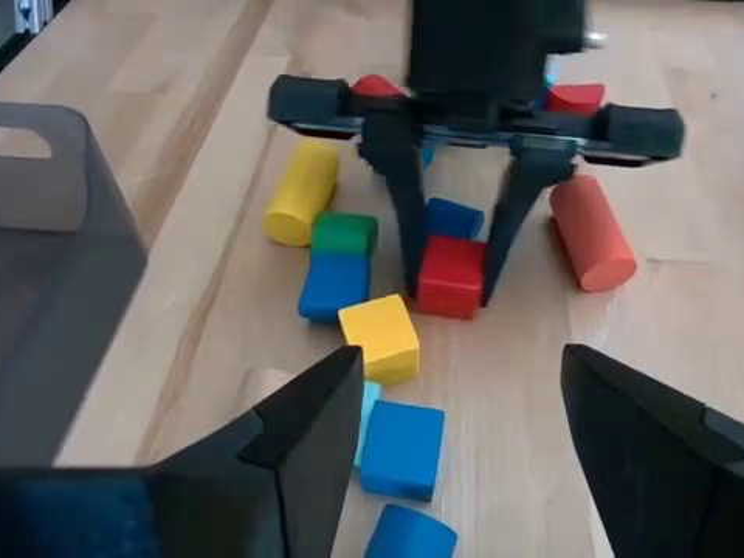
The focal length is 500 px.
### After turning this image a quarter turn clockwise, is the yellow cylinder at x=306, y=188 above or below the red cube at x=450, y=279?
above

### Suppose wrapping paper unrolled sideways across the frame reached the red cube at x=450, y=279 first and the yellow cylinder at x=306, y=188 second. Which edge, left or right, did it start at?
right

